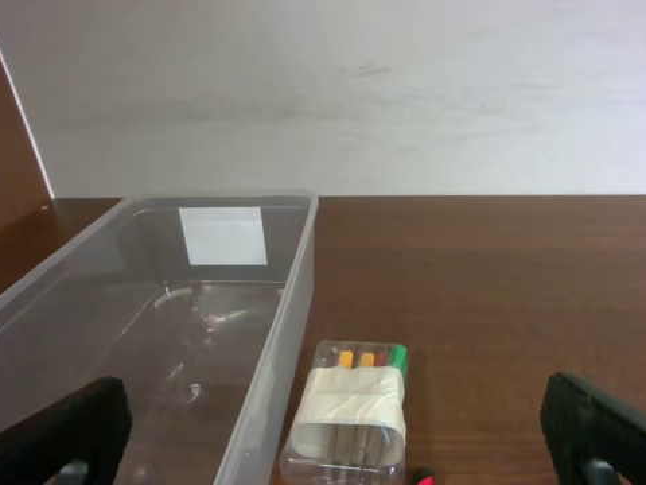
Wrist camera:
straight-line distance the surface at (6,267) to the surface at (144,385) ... 13in
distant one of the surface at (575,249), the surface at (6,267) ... the surface at (6,267)
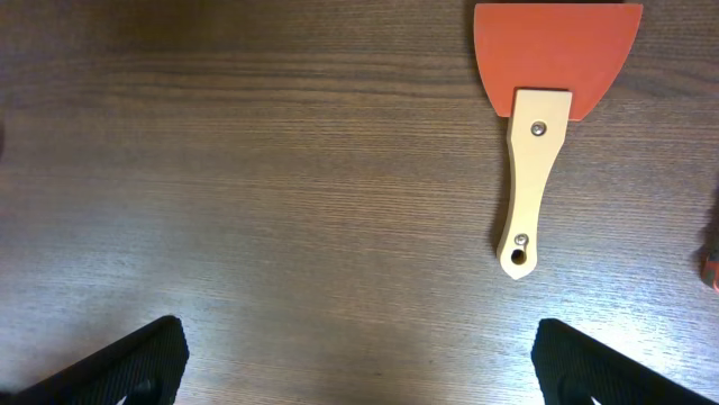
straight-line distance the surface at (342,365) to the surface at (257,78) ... 10in
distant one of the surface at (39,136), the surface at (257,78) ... the surface at (39,136)
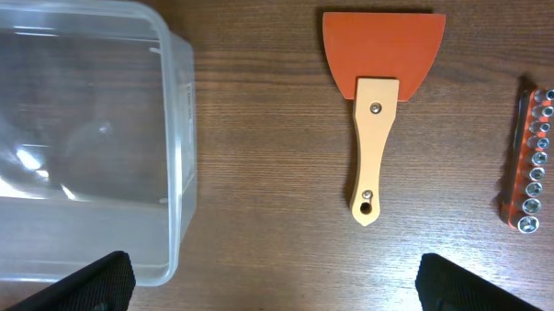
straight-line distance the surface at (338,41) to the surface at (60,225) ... 13in
